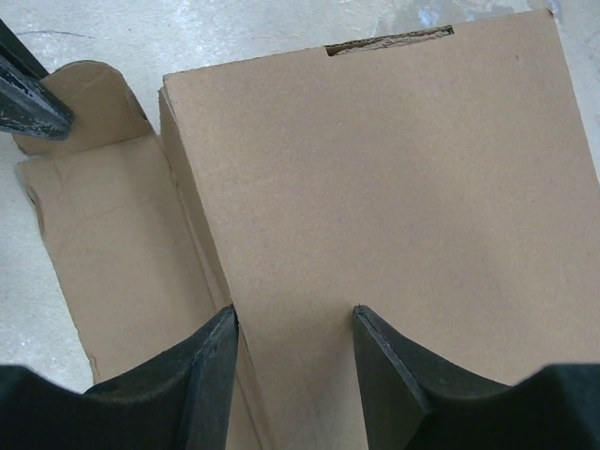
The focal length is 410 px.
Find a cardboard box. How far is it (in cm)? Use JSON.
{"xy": [381, 180], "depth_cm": 15.3}
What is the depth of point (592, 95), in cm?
27.7
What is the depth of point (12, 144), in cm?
17.3
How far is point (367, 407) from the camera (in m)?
0.112
